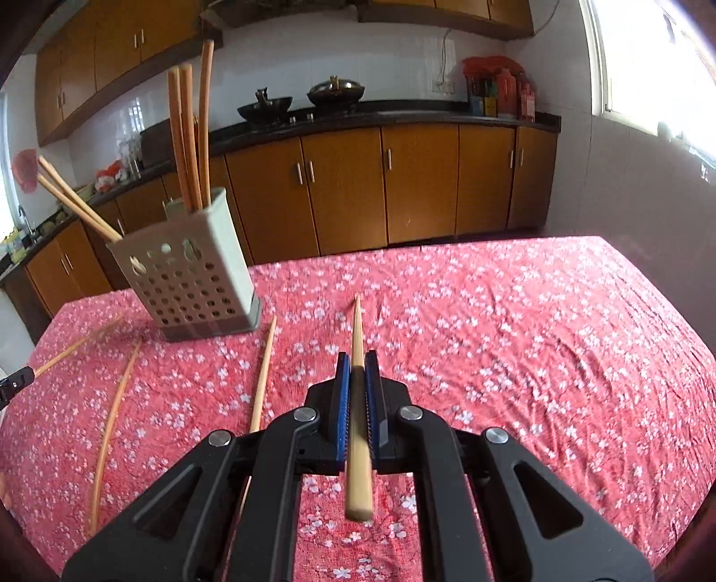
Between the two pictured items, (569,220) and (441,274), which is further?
(569,220)

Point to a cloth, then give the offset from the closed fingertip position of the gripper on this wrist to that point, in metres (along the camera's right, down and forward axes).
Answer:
[164,425], offset (-0.178, 0.087, 0.055)

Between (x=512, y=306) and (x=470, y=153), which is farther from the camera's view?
(x=470, y=153)

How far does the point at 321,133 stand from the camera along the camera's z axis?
1.11 metres

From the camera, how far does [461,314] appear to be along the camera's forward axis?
0.906 feet

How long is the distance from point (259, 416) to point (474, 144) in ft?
4.95

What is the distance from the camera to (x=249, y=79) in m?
1.27

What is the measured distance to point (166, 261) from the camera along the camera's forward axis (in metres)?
0.21

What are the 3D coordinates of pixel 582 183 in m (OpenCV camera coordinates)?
(1.322, -0.628, 1.126)

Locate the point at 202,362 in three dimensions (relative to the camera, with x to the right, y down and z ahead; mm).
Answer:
(-161, 75, 248)

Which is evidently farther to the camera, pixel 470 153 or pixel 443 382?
pixel 470 153

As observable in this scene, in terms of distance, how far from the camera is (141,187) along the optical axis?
105.6cm

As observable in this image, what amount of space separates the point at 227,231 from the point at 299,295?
0.12m

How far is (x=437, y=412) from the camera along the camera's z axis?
0.19 m

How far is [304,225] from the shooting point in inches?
54.55

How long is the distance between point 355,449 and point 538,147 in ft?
5.99

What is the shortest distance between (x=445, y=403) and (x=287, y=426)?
165mm

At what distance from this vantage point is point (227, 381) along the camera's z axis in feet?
0.75
